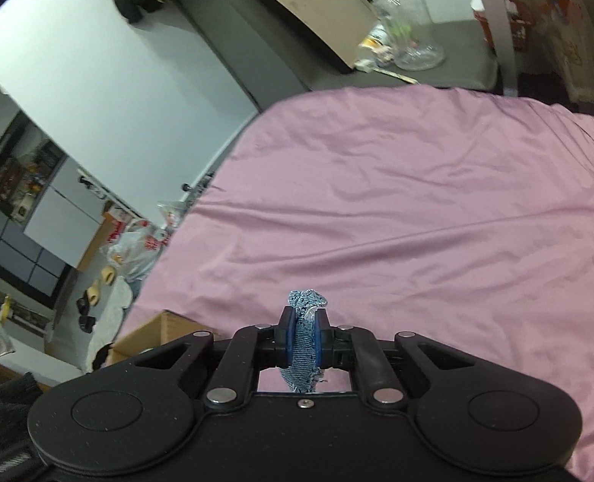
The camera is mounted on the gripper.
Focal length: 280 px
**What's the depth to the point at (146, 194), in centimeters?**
124.5

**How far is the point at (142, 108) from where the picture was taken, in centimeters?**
110.0

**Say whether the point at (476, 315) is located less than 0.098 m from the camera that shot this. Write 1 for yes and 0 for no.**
0

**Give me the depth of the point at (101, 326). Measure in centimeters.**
133.6

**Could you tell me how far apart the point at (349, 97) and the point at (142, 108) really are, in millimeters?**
1123

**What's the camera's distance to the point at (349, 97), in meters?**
0.442

